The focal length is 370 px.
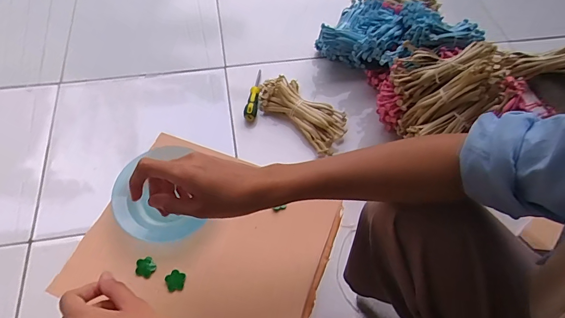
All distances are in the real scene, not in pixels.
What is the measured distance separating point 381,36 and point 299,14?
494mm

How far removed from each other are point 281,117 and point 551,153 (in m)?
0.602

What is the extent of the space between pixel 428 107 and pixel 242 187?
0.504 m

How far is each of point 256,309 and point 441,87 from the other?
1.781 ft

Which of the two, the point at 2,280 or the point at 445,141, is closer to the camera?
the point at 445,141

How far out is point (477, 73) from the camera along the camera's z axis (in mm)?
664

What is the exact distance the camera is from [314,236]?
0.464 m

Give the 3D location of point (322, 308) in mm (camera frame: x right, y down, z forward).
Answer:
(70, 261, 649)

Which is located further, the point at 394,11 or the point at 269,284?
the point at 394,11

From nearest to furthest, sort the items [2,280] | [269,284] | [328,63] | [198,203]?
[198,203]
[269,284]
[2,280]
[328,63]

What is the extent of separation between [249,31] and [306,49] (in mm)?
212

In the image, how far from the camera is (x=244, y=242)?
0.462 m

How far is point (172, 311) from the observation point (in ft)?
1.350

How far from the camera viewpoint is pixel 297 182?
1.149 feet

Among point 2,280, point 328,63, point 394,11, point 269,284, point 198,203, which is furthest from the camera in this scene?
point 328,63

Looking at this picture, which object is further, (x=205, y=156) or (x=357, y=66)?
(x=357, y=66)

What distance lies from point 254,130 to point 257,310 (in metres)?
0.477

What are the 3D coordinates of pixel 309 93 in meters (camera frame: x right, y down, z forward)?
(0.074, -0.177, 0.999)

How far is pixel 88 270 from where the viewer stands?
0.426 meters

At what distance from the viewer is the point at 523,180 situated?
293 mm

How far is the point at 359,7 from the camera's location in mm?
951

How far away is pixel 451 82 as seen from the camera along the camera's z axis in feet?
2.284

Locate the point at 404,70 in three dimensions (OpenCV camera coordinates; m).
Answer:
(0.243, -0.176, 0.739)
